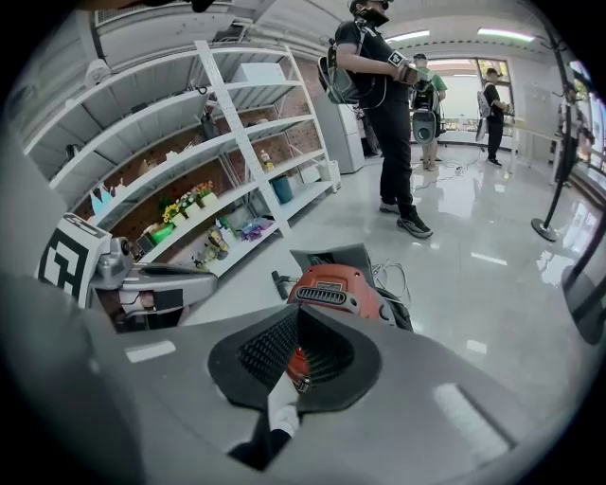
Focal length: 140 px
is the surface at column 223, row 164 more distant from the lens than the white shelves @ column 196, row 152 yes
How far would I have to move to get from the white shelves @ column 196, row 152 to the surface at column 211, row 255 in a straight line? 79.9 centimetres
Find the distance between the surface at column 377, row 152 and the surface at column 213, row 203. 354.2 centimetres
Roughly how far is the surface at column 223, row 164 from the surface at column 350, row 224 in the actual scene? 141.5 centimetres
in the picture how much farther away the surface at column 377, row 152 is than the surface at column 213, row 203 182.7 centimetres
Which is nearer to us in this shot, the surface at column 418, row 239 or the surface at column 350, row 224? the surface at column 418, row 239
Depth of the surface at column 211, row 255 from the viewer? 110.6 centimetres
Depth reading at the surface at column 370, row 143? 273.4 centimetres
